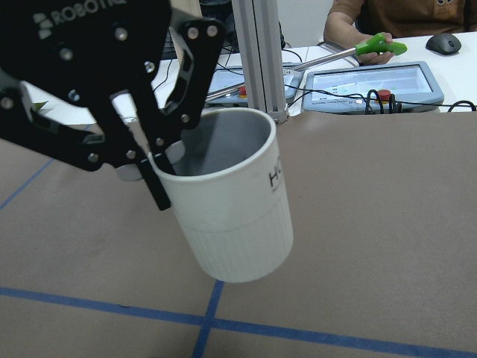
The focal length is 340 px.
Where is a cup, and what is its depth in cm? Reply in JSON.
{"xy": [226, 190], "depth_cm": 19.0}
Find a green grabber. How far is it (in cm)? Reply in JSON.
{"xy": [376, 44], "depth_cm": 92.0}
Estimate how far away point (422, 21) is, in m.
1.237
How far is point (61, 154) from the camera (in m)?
0.178
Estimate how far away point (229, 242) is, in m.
0.212
